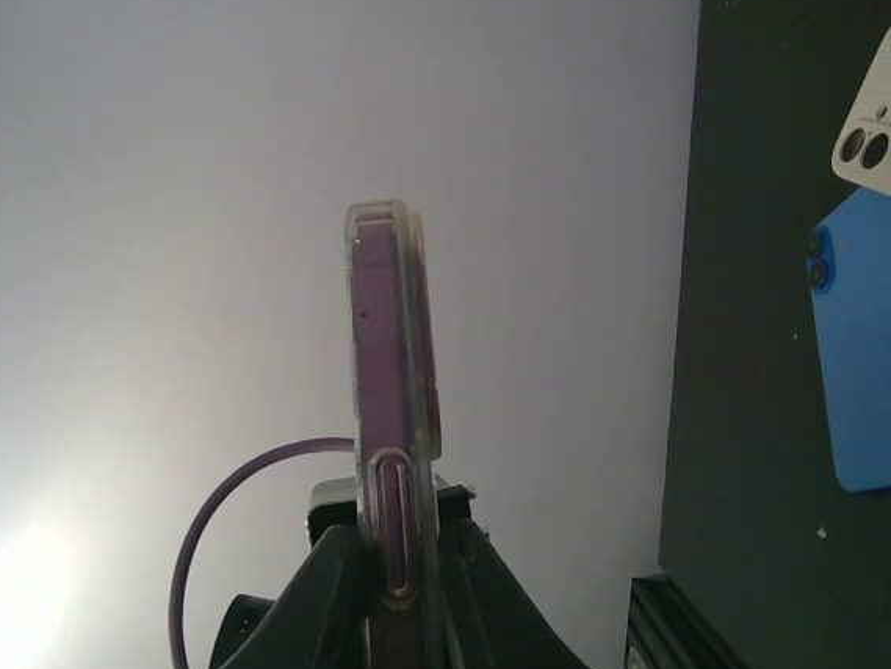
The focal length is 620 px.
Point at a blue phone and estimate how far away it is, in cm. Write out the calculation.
Location: (847, 246)
Edges: (847, 198), (847, 489)
Apparent size = 489 - 198 = 291 px
True size: about 14.6 cm
Depth = focal length * true size / apparent size = 620 * 14.6 / 291 = 31.1 cm
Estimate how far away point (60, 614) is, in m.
0.699
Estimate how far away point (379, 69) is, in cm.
66.4
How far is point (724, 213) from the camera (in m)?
0.480
